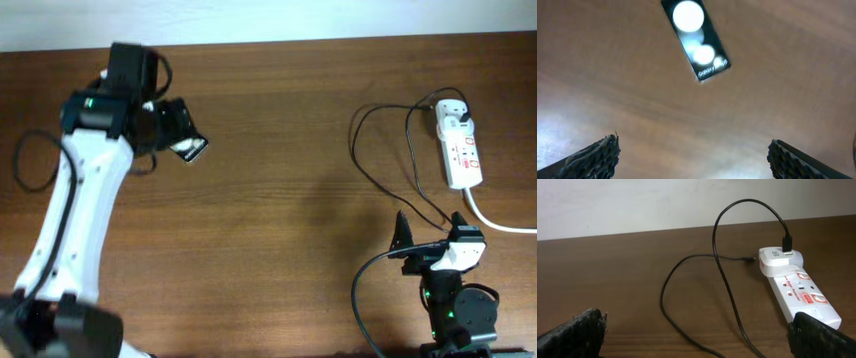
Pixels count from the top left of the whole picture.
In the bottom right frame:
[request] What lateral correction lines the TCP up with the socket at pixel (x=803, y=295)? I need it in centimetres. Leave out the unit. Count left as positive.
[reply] -15.8
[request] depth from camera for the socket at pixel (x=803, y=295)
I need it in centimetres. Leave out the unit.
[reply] 29.9
